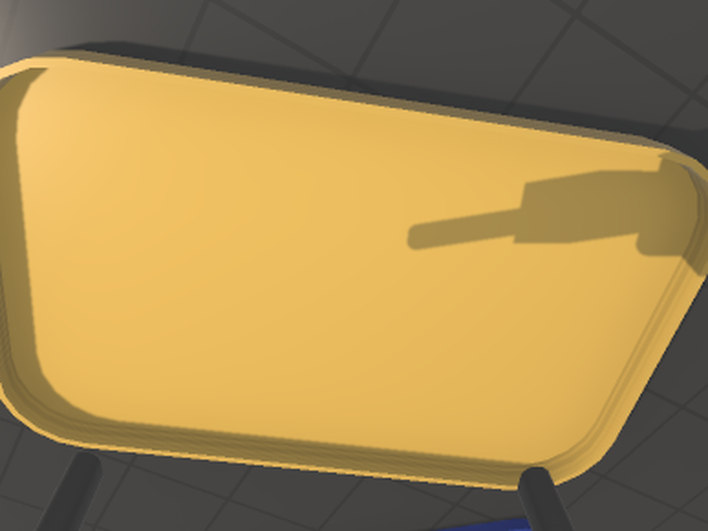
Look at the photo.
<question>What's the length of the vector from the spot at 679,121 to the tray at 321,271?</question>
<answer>4.8 inches</answer>
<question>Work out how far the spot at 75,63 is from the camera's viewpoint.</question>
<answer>5.5 inches</answer>
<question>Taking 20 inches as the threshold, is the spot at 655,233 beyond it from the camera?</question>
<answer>No</answer>
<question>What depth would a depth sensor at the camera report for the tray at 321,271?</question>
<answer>7.5 inches</answer>
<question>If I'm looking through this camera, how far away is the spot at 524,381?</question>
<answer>8.7 inches</answer>
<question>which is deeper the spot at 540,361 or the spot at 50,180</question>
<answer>The spot at 540,361</answer>
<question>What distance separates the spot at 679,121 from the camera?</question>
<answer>6.9 inches</answer>
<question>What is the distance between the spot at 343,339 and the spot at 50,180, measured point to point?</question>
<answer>4.5 inches</answer>
